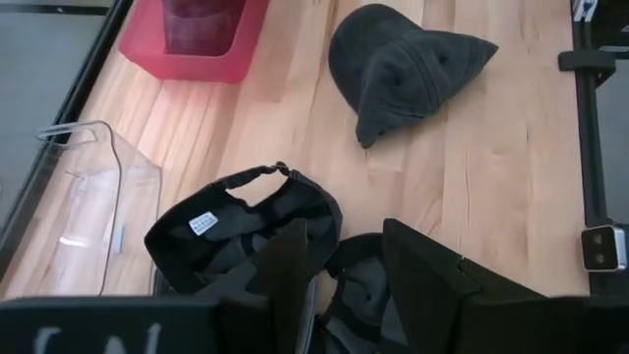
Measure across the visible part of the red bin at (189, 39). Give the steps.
True size ~ 20.1 cm
Opposite edges: (120, 41), (257, 41)
Apparent size = 257 - 120 = 137 px
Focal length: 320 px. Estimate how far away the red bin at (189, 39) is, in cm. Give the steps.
Depth = focal length * true size / apparent size = 320 * 20.1 / 137 = 46.9 cm
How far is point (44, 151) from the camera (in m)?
0.488
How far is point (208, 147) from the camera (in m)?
0.460
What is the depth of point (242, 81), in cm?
49.0
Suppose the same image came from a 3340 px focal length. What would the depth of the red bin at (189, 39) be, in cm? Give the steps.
Depth = focal length * true size / apparent size = 3340 * 20.1 / 137 = 490.0 cm
